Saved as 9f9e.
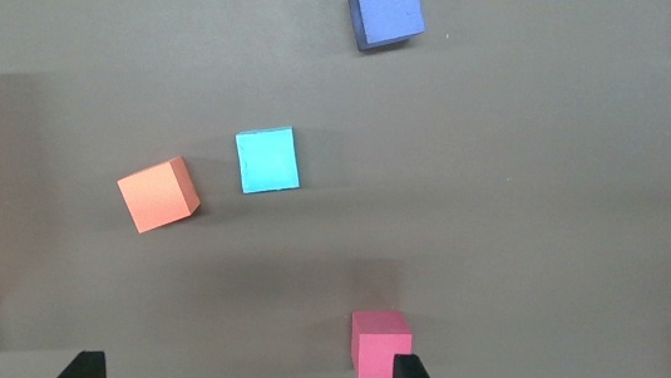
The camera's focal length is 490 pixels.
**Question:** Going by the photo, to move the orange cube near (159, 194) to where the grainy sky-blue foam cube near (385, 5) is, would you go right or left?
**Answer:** right

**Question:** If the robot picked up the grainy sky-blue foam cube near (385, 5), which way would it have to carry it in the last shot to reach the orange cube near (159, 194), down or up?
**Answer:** down

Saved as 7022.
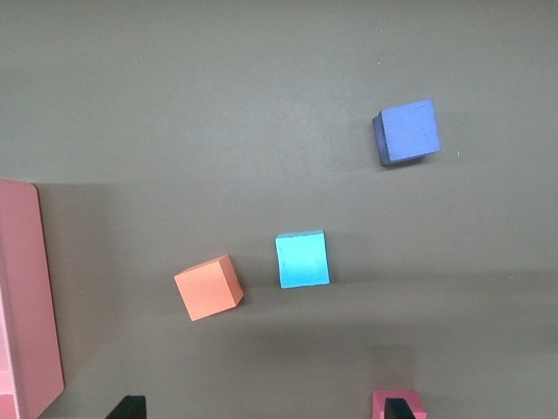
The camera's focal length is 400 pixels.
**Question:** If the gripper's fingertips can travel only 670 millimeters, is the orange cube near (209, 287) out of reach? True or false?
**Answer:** false

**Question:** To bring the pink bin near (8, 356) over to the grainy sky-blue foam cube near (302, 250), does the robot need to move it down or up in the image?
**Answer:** up

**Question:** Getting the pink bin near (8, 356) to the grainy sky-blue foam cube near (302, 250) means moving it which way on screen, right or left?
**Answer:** right

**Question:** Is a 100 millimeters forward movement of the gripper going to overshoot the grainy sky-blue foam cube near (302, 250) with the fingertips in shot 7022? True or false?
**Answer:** false

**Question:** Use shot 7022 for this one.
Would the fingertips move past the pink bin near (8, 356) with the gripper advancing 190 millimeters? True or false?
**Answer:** false

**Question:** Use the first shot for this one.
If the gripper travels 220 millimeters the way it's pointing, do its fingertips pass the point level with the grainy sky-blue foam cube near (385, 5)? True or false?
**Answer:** false

